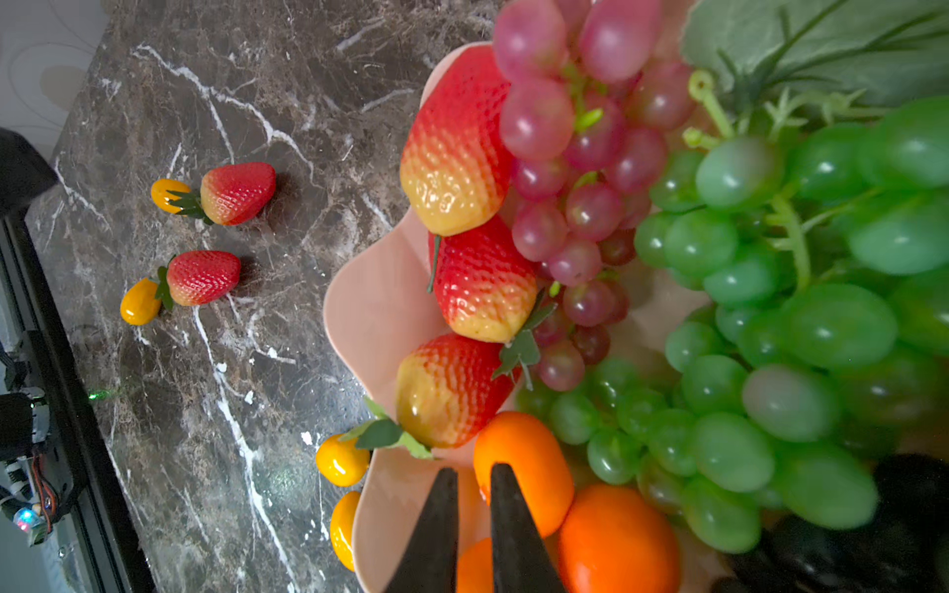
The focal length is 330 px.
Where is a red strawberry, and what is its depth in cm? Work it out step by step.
Pixel: (199, 276)
Opposite edges: (194, 251), (203, 303)
Apparent size = √((203 − 194)² + (303 − 251)²) = 53 px
Actual size ≈ 3.7 cm
Depth = focal length × actual size ÷ apparent size = 330 × 3.7 ÷ 53 = 23.0 cm
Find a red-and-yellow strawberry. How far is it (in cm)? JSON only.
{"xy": [456, 157], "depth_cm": 10.5}
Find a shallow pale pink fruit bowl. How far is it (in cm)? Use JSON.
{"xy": [380, 312], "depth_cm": 14.5}
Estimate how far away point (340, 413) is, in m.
0.22
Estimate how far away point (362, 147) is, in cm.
22.6
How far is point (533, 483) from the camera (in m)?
0.12
